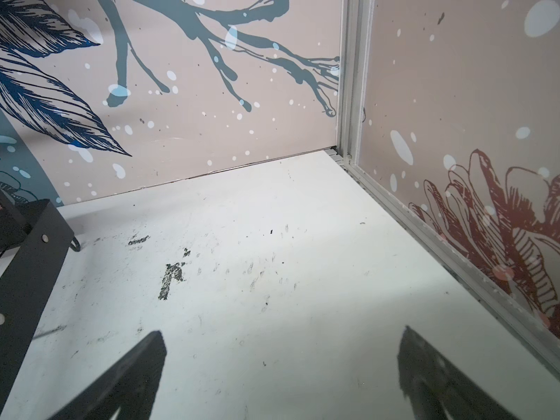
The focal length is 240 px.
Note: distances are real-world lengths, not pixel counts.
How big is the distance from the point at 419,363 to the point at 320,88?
46.7 centimetres

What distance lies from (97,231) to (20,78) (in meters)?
0.243

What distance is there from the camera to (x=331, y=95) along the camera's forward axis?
470mm

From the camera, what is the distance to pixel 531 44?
195 mm

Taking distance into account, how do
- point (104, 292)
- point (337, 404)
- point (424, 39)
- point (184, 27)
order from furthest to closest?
1. point (184, 27)
2. point (424, 39)
3. point (104, 292)
4. point (337, 404)

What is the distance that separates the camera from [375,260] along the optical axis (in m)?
0.262

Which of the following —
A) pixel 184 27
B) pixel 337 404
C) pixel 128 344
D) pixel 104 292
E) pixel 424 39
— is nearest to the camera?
pixel 337 404

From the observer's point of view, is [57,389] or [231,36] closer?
[57,389]

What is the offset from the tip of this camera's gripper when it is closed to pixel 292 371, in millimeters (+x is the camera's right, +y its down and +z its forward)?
(10, 69, 92)

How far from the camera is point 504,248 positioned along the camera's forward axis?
0.258 m

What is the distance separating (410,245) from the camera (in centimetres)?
27.4

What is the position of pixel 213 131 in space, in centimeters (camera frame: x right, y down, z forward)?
(-12.9, -14.2, 45.5)

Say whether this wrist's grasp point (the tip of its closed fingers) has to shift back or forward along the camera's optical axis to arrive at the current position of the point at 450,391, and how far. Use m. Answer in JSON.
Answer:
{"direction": "back", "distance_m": 0.031}

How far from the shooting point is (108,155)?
430 millimetres

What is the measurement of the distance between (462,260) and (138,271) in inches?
15.98

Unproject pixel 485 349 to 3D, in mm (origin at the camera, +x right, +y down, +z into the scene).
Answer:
(162, 102, 187)

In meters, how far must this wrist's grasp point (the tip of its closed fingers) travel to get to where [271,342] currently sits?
0.125

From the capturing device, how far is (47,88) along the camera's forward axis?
1.190 ft

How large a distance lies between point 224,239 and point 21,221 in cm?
20.2

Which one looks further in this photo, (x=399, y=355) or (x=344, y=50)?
(x=344, y=50)

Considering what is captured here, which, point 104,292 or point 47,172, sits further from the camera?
point 47,172

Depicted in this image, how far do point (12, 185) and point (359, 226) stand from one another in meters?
0.581

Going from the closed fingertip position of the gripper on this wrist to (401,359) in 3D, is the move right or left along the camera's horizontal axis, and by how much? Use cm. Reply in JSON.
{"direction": "right", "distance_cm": 4.7}

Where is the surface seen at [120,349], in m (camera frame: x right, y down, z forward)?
(-0.142, 0.116, 0.212)

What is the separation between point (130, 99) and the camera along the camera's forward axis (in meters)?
0.398

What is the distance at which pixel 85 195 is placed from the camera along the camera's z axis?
448mm
